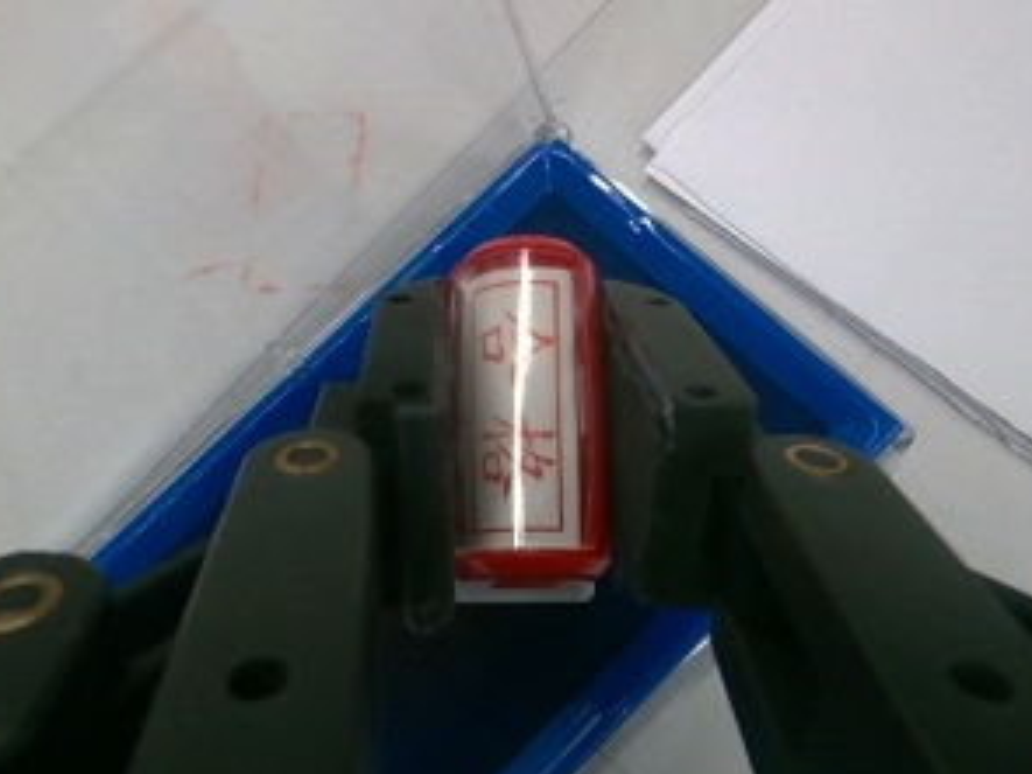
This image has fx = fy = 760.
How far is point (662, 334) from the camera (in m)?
0.098
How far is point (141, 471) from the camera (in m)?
0.156
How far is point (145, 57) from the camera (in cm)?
17.9
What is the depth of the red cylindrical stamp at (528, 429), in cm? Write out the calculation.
Real span ≈ 5.0 cm
Opposite edges: (522, 236), (533, 586)
Apparent span = √((533 - 522)² + (586 - 236)²) = 350 px
Distance = focal length · real span / apparent span = 760 · 5.0 / 350 = 10.9 cm
